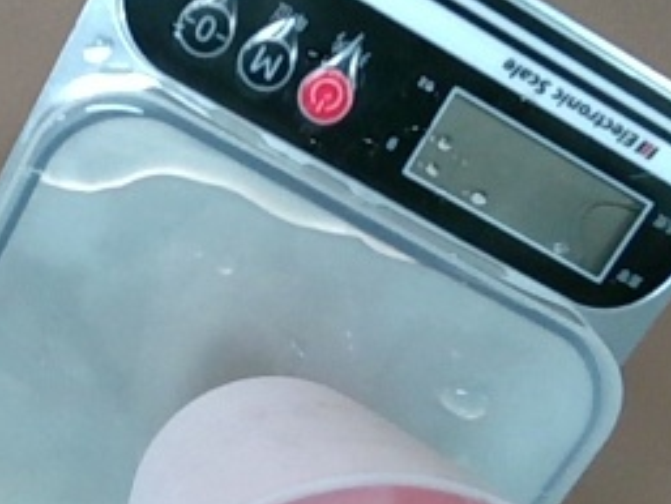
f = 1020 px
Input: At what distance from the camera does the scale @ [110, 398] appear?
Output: 215mm
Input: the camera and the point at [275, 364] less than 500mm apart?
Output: yep
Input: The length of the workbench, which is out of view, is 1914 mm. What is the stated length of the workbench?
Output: The stated length of the workbench is 1914 mm.
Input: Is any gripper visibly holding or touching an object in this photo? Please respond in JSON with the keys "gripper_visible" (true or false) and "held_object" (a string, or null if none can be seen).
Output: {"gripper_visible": false, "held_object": null}
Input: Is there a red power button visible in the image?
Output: Yes, there is.
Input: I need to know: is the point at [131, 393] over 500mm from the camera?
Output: nope
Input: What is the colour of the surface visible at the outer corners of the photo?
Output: Brown.
